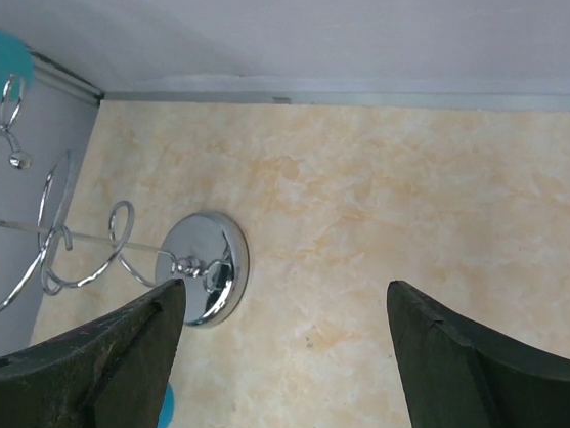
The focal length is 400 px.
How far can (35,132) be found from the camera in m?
0.73

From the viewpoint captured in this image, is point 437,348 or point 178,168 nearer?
point 437,348

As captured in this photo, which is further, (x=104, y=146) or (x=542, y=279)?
(x=104, y=146)

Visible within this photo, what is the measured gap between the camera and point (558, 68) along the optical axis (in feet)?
1.06

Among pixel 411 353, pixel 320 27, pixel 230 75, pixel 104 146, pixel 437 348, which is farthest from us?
pixel 104 146

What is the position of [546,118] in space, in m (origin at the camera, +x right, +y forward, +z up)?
(0.223, 0.335, 0.082)

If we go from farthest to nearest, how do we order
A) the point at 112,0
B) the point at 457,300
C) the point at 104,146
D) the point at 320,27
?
the point at 104,146
the point at 112,0
the point at 320,27
the point at 457,300

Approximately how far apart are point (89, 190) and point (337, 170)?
0.48 metres

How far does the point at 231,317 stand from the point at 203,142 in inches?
9.79

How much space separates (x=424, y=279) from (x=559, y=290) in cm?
10.6

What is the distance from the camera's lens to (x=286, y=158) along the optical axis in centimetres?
48.3

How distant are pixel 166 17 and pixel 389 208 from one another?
1.067 feet

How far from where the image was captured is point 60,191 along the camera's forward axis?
77.2 cm

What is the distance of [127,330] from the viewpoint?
0.10m

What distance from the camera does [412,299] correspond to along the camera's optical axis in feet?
0.39

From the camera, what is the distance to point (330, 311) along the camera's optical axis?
40.8 centimetres

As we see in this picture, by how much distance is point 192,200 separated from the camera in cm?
55.8

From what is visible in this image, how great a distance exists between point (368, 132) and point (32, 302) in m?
0.72

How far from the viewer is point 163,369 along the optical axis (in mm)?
121

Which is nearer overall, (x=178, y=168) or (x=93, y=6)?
(x=93, y=6)

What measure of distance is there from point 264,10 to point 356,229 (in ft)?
0.75

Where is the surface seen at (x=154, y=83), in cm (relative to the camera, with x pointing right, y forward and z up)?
(-21.3, 66.6, 21.3)

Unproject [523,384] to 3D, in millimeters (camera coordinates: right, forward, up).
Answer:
(38, 61, -27)
